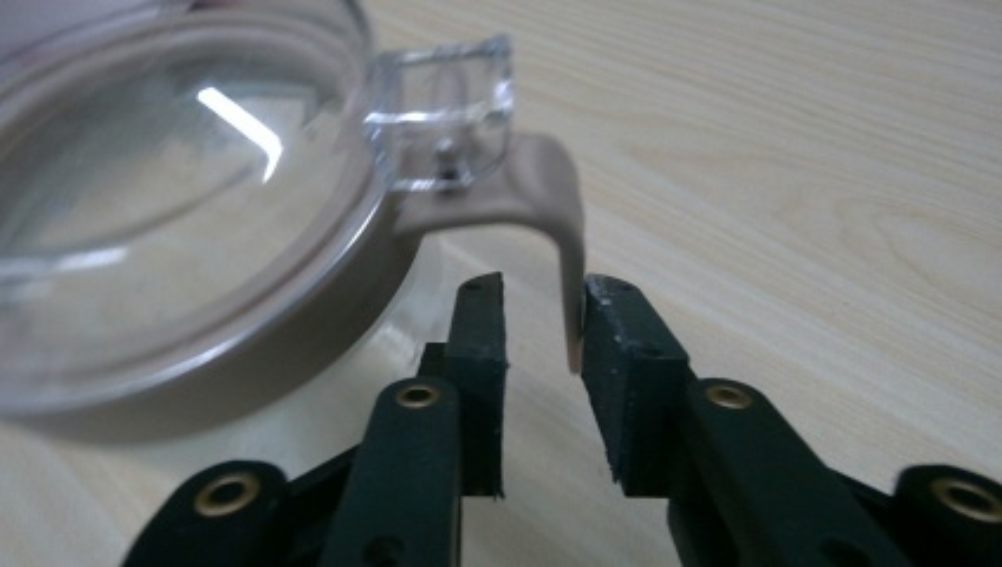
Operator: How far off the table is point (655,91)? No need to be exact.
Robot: 0 cm
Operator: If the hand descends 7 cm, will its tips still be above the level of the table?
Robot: nope
